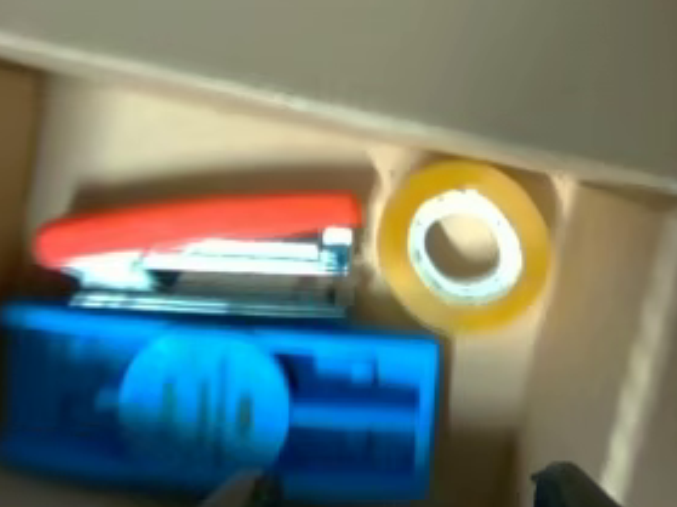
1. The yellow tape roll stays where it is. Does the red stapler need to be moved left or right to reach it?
right
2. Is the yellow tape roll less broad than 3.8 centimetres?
no
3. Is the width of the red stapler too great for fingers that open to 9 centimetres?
no
